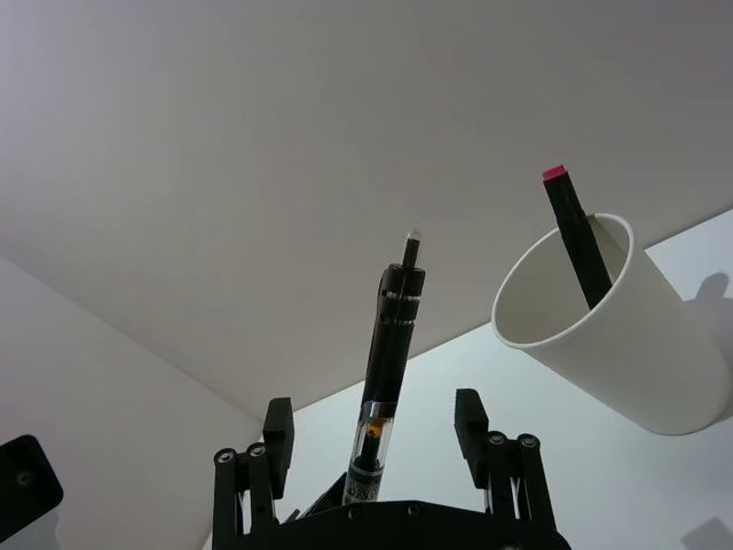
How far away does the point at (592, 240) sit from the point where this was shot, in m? 0.240 m.
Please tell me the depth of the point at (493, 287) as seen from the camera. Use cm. 44.5 cm.
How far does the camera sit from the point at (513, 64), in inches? 11.7 in.
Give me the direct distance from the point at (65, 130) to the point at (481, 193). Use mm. 428 mm.
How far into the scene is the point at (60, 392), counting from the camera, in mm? 658 mm.
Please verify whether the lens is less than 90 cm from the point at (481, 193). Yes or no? Yes.
